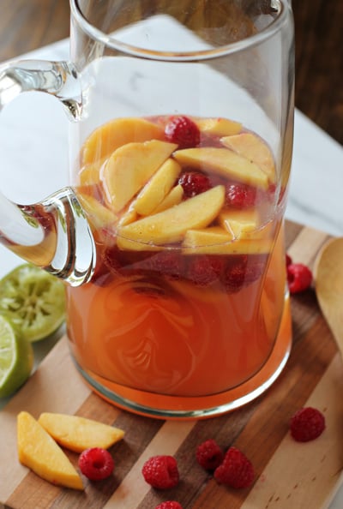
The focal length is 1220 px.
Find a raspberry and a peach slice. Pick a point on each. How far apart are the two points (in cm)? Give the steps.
Raspberry: at (235, 470), depth ≈ 67.4 cm
Peach slice: at (172, 221), depth ≈ 63.5 cm
Difference across the image ≈ 14.1 cm
Depth difference = 67.4 - 63.5 = 3.9 cm
Distance = sqrt(difference across the image^2 + depth difference^2) = sqrt(14.1^2 + 3.9^2) = 14.6 cm
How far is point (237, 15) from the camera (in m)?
0.67
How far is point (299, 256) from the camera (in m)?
0.81
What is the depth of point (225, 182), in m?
0.65
